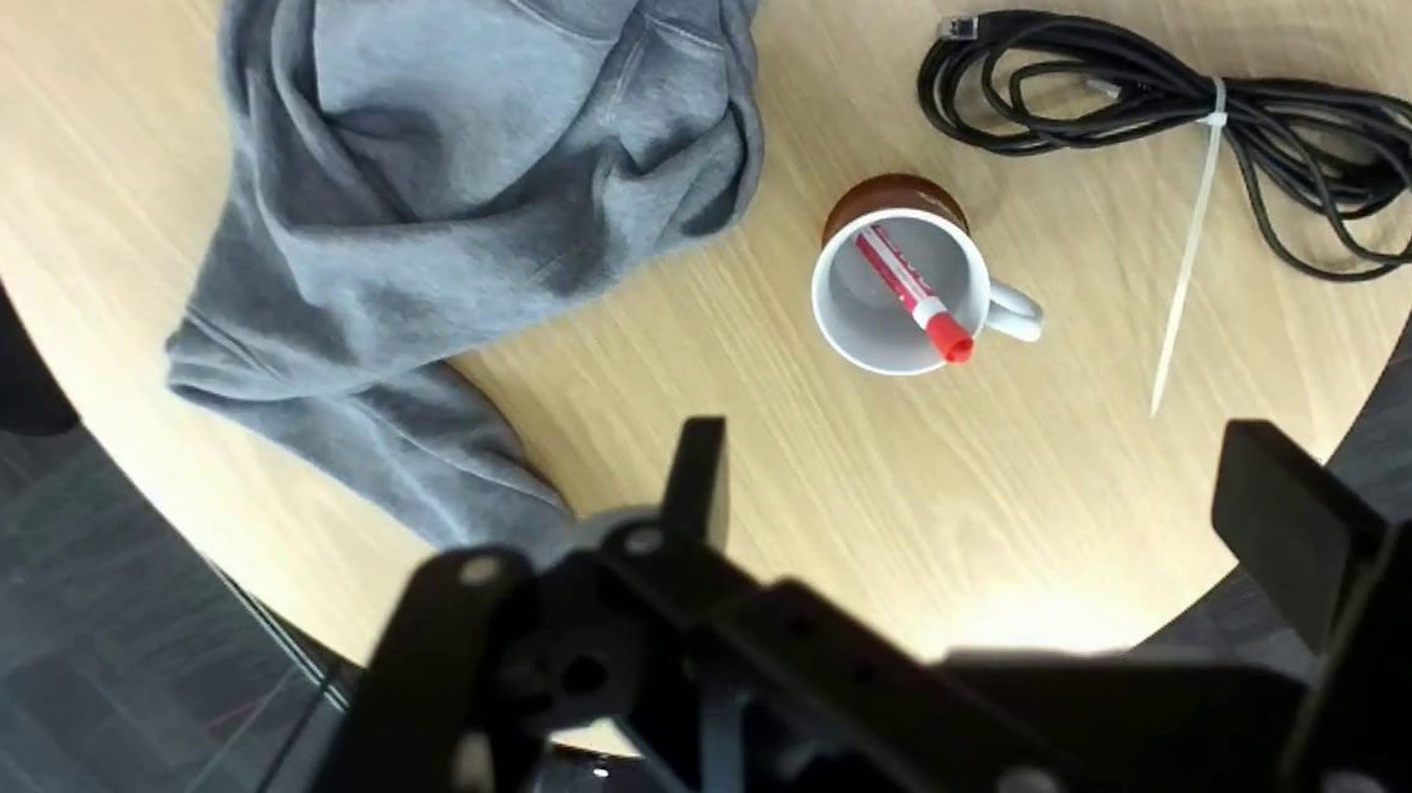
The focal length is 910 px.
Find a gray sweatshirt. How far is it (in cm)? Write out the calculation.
Position in the image: (443, 160)
Edge pixels: (231, 158), (709, 238)
Apparent size = √((709 − 231)² + (238 − 158)²) = 485 px
Actual size ≈ 27.7 cm
Distance from the camera = focal length × actual size ÷ apparent size = 910 × 27.7 ÷ 485 = 52.0 cm
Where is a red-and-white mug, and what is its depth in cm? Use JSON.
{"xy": [854, 301], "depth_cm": 55.4}
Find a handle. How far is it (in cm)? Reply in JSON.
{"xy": [1015, 313], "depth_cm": 48.5}
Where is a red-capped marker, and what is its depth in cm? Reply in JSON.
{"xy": [907, 286], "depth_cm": 49.5}
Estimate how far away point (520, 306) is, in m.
0.52
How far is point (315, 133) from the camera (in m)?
0.47
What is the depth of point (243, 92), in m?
0.49
